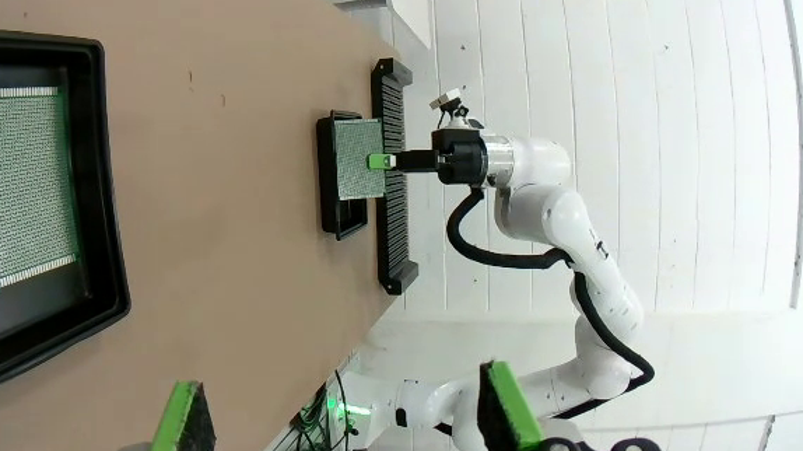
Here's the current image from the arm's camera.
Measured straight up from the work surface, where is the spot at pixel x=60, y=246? 0.0 cm.
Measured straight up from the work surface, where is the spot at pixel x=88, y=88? 2.2 cm.
